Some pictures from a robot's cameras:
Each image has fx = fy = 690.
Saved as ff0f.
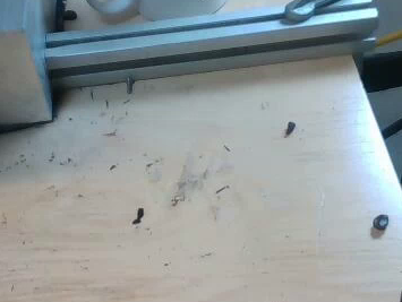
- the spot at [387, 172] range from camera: 44 cm
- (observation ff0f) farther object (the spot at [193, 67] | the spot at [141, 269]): the spot at [193, 67]
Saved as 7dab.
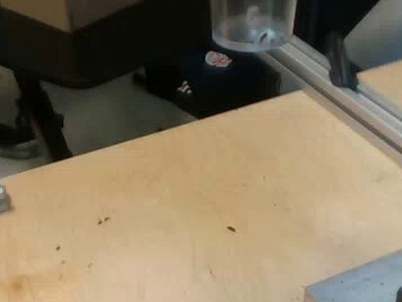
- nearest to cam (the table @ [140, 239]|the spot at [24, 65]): the table @ [140, 239]
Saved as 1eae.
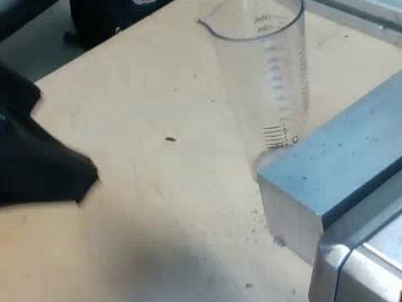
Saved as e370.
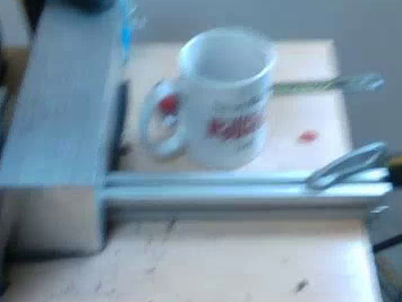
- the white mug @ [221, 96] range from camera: 59 cm
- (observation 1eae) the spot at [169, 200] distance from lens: 45 cm
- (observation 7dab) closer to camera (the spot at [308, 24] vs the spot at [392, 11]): the spot at [308, 24]
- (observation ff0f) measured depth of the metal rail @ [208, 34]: 51 cm
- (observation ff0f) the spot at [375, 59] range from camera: 162 cm
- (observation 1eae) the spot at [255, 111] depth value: 40 cm
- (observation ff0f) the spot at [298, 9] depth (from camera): 51 cm
